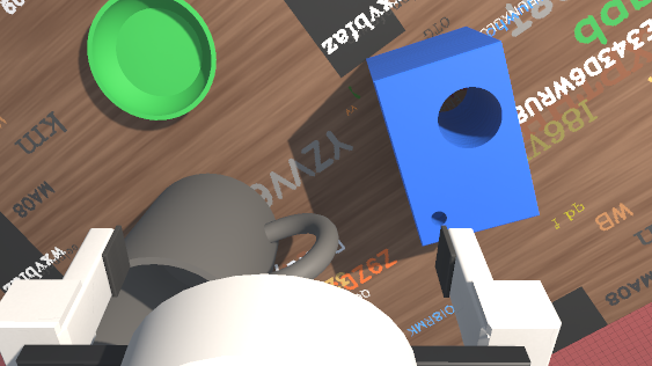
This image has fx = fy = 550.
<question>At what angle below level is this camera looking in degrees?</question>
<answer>69</answer>
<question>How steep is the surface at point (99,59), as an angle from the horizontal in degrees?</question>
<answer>63</answer>
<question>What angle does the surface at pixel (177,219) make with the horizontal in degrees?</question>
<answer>90</answer>
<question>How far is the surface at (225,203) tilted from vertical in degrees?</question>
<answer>0</answer>
